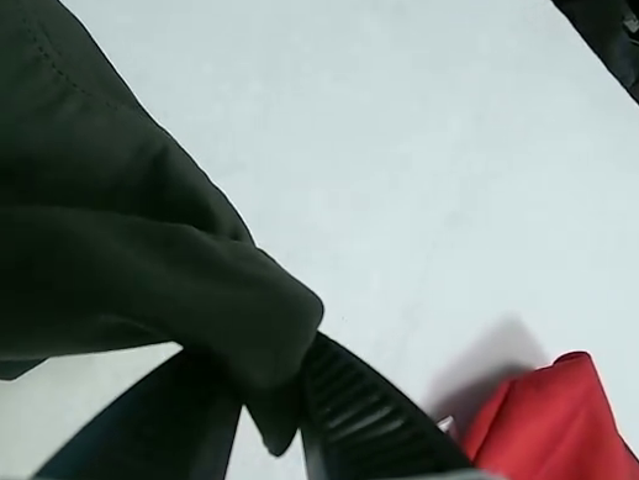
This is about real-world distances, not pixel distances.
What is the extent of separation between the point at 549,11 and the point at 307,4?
0.183 meters

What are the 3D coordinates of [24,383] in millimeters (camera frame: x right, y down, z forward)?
(-89, 43, 164)

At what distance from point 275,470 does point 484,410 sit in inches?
3.70

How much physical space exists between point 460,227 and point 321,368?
0.180m

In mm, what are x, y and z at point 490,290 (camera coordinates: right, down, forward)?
(83, 25, 281)

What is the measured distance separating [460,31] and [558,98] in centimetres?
8.1

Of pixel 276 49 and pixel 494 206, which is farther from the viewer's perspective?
pixel 494 206

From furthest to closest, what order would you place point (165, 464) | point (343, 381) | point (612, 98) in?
point (612, 98) → point (343, 381) → point (165, 464)

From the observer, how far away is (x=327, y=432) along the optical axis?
0.311 ft

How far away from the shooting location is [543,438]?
0.796 feet

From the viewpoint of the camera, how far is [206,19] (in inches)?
8.79

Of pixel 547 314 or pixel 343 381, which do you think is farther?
pixel 547 314

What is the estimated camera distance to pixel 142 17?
20.8 centimetres

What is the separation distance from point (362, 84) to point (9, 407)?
0.634 feet

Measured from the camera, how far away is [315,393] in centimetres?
10.7

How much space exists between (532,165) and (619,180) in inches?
3.26

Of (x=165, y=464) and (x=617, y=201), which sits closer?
(x=165, y=464)

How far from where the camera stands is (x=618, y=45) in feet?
5.764

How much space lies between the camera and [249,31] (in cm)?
23.3

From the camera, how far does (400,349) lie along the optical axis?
243 mm

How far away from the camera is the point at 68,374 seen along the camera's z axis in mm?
171

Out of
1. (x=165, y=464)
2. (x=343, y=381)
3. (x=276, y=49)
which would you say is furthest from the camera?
(x=276, y=49)

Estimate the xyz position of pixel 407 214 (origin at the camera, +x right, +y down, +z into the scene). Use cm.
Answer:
(4.1, -1.2, 26.1)
